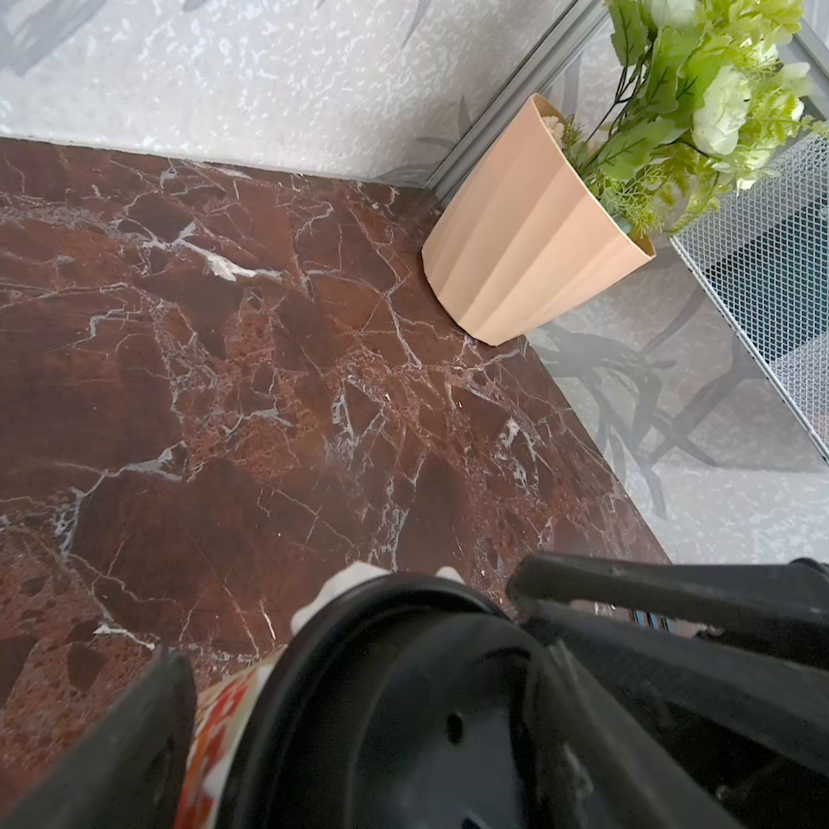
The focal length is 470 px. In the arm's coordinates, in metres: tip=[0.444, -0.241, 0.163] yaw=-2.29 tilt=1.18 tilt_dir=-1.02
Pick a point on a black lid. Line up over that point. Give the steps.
Black lid: pixel (417, 690)
Spot straight below the gripper: (361, 676)
Gap right in the picture ≈ -0.002 m
Gap up in the picture ≈ -0.005 m
Picture right, in the arm's axes = (cos(yaw), sin(yaw)) = (cos(-2.29), sin(-2.29)) = (-0.659, -0.752)
Picture up, in the arm's axes = (-sin(yaw), cos(yaw)) = (0.752, -0.659)
Move = gap right × picture right + gap up × picture up = -0.002 × (-0.659, -0.752) + (-0.005) × (0.752, -0.659) = (-0.002, 0.005) m
Goal = tip + move = (0.444, -0.241) + (-0.002, 0.005) = (0.442, -0.236) m
Distance to move = √((-0.002)² + 0.005²) = 0.005 m
Lined up already (within 0.02 m)? 0.005 < 0.02, so yes
